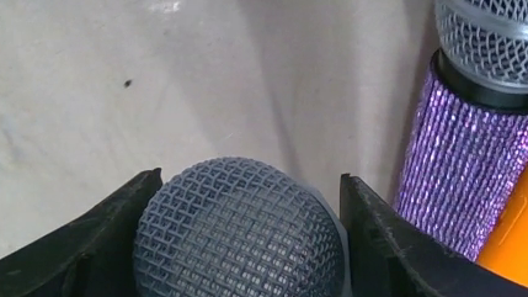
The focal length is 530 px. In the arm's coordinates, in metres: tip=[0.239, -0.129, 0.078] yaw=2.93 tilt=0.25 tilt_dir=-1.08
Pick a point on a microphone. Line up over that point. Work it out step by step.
Microphone: at (239, 264)
Spot straight below the gripper: (251, 185)
Offset right in the picture: about 0.005 m, after correcting for the viewing angle (in raw pixels, the point is left of the landing spot)
Offset up in the picture: about 0.019 m, after correcting for the viewing angle (in raw pixels, the point is below the landing spot)
Picture right, in the arm's axes = (cos(yaw), sin(yaw)) = (cos(2.93), sin(2.93)) = (-0.978, 0.210)
Picture up, in the arm's axes = (-sin(yaw), cos(yaw)) = (-0.210, -0.978)
Move = offset right * picture right + offset up * picture up = 0.005 * (-0.978, 0.210) + 0.019 * (-0.210, -0.978) = (-0.009, -0.018) m
Goal = tip + move = (0.239, -0.129) + (-0.009, -0.018) = (0.230, -0.147) m
Length of the move = sqrt((-0.009)^2 + (-0.018)^2) = 0.02012 m
Already lined up (within 0.02 m)? 0.02012 >= 0.02, so no
